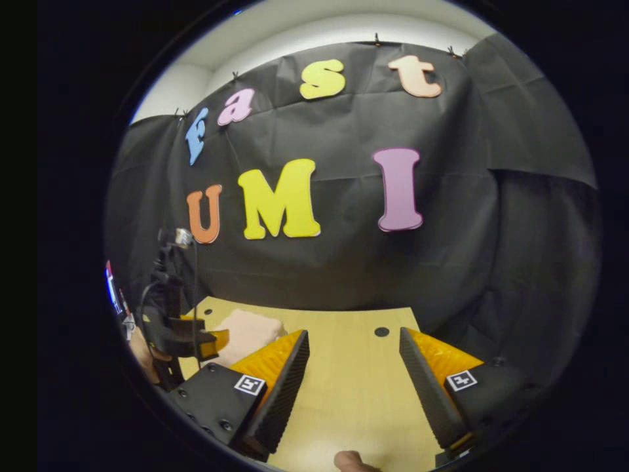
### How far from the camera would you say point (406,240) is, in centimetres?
74.0 cm

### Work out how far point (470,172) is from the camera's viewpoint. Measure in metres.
0.638 m

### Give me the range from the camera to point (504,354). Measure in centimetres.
51.9 cm

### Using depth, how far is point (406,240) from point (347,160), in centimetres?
39.5 cm

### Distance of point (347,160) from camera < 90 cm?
yep

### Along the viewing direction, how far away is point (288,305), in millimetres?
917 mm

